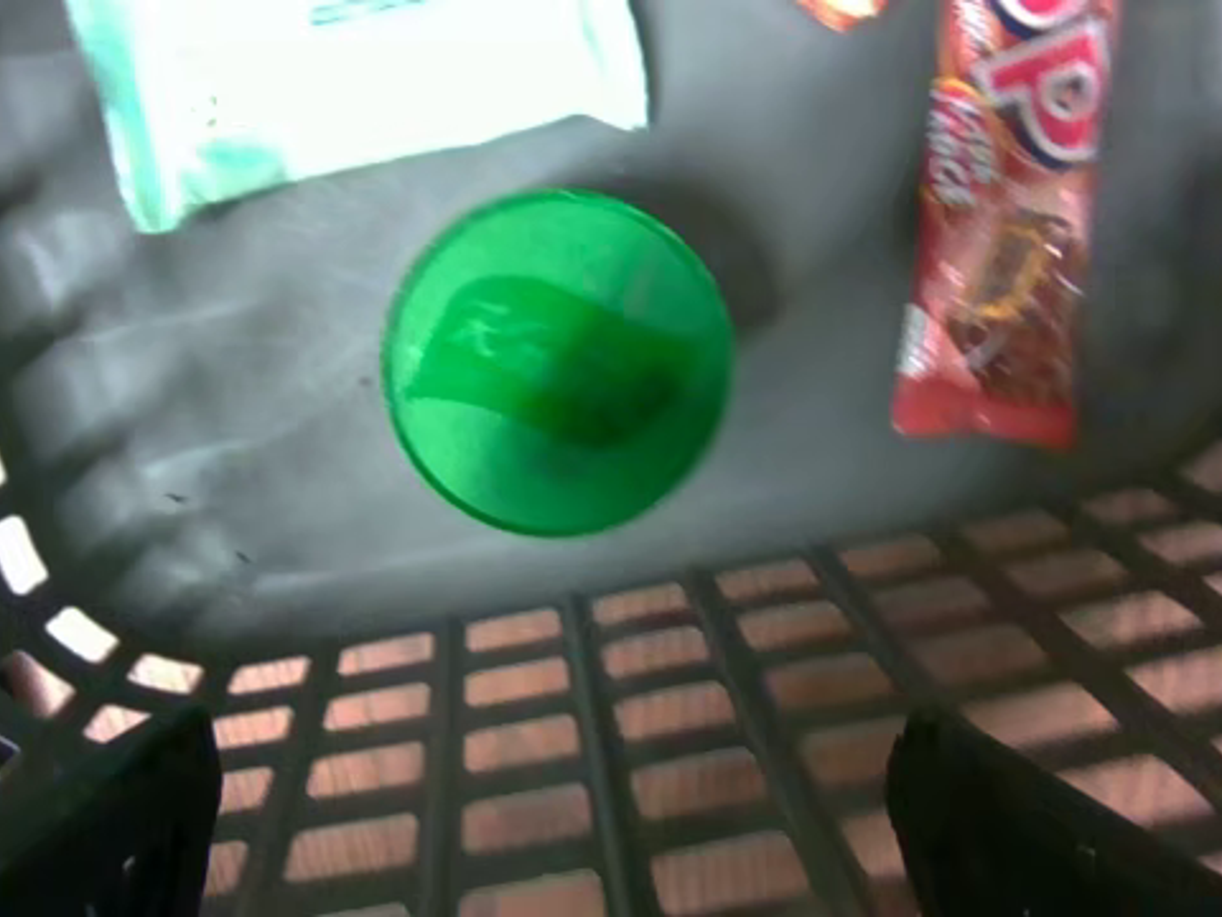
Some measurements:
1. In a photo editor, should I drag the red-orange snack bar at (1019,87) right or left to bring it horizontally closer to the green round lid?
left
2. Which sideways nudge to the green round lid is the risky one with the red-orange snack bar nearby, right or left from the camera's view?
right
